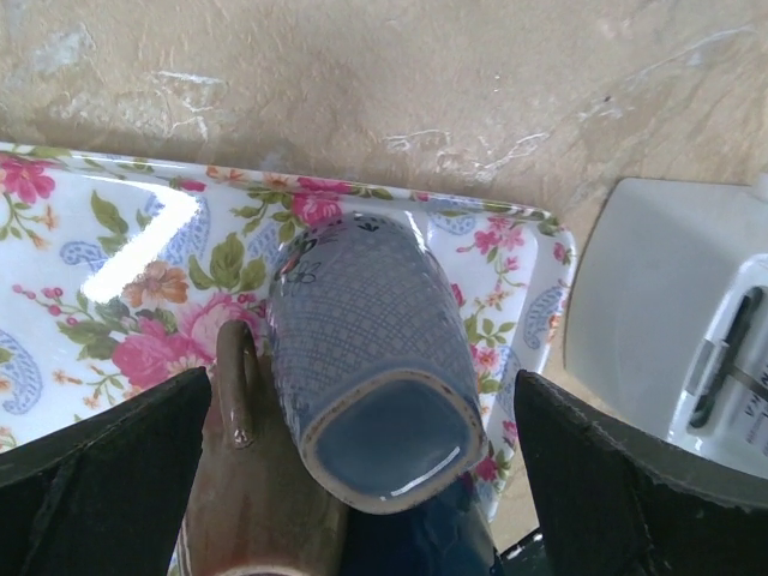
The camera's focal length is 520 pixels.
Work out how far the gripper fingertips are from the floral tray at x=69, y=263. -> 119 millimeters
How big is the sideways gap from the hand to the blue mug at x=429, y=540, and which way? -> right: 22 millimeters
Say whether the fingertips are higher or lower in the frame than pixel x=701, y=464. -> higher
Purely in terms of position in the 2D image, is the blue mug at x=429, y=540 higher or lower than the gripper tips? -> lower
